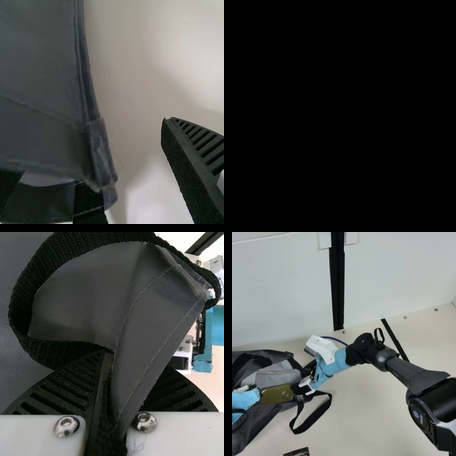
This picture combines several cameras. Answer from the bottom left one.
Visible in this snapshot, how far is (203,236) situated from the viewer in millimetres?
430

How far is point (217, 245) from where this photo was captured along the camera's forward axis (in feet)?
1.508

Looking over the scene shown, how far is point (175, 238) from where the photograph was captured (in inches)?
17.25

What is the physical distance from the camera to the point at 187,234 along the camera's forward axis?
0.426 metres

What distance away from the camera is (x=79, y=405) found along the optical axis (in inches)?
3.43
